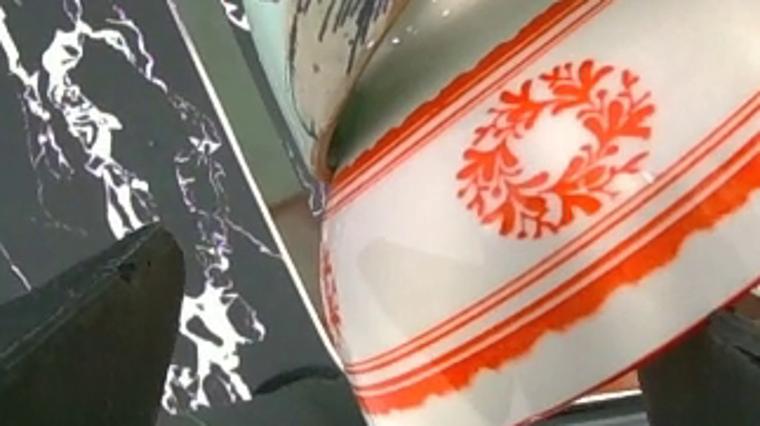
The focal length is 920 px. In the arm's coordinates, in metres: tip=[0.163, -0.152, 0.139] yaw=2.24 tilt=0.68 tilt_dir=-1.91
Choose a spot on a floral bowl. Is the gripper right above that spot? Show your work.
Floral bowl: pixel (587, 163)
Where the gripper would land: (403, 254)
Offset right in the image ≈ 0.032 m
Offset up in the image ≈ 0.027 m
Image right, in the arm's axes = (cos(yaw), sin(yaw)) = (cos(2.24), sin(2.24)) = (-0.620, 0.784)
Image up, in the arm's axes = (-sin(yaw), cos(yaw)) = (-0.784, -0.620)
Move = offset right · image right + offset up · image up = 0.032 · (-0.620, 0.784) + 0.027 · (-0.784, -0.620) = (-0.041, 0.008) m
Goal = tip + move = (0.163, -0.152) + (-0.041, 0.008) = (0.122, -0.144) m
Length of the move = √((-0.041)² + 0.008²) = 0.042 m
Lined up (within 0.02 m)? 0.042 ≥ 0.02, so no
